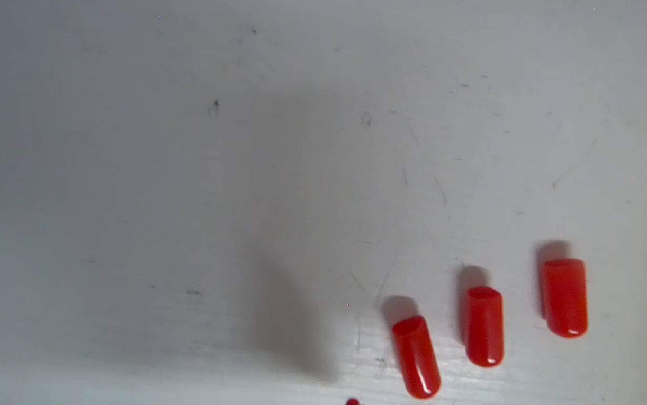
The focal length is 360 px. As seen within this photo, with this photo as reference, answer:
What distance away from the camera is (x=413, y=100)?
106 mm

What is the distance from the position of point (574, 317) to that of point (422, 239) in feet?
0.178

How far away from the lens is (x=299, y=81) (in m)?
0.104

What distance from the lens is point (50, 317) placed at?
110 mm

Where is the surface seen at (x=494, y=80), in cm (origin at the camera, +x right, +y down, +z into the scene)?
(5.2, -3.4, 10.5)

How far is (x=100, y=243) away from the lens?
108 millimetres

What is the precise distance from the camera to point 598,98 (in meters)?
0.107

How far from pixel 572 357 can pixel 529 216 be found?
0.053 meters

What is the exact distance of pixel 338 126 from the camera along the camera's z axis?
0.106 metres

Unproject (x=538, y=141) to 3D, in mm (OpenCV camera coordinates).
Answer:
(68, -18, 108)

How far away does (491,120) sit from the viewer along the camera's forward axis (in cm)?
10.7

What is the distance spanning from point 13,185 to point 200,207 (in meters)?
0.050

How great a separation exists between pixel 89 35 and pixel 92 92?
0.014 metres

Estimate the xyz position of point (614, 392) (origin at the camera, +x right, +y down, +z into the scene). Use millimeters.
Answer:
(108, 65, 120)

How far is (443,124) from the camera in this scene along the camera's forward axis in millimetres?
107

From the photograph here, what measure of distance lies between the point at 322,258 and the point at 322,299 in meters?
0.013

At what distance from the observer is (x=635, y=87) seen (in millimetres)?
107

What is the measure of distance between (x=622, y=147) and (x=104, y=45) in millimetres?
157
